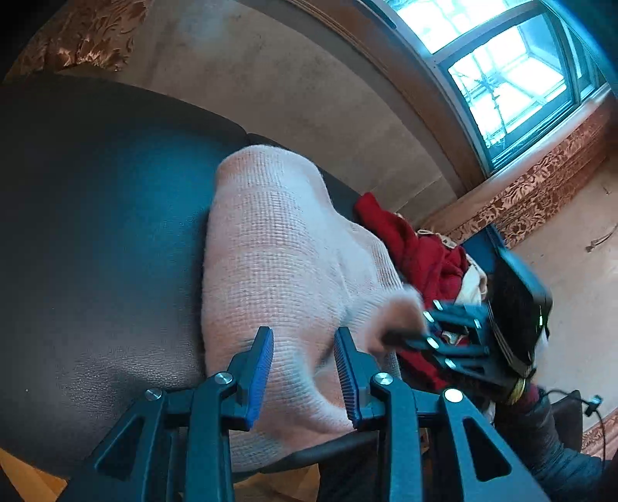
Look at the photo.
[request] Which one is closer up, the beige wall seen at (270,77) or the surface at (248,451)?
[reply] Closer: the surface at (248,451)
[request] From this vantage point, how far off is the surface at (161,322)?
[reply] 169 millimetres.
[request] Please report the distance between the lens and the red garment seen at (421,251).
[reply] I'd say 471 millimetres.
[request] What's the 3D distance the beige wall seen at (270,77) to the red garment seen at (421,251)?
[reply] Around 591 millimetres, point to point.
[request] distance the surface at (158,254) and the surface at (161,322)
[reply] Just about 67 millimetres.
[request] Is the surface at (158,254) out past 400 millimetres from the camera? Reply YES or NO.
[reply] NO
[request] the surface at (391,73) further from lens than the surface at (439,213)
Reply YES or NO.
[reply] NO
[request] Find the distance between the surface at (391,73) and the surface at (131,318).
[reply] approx 816 millimetres
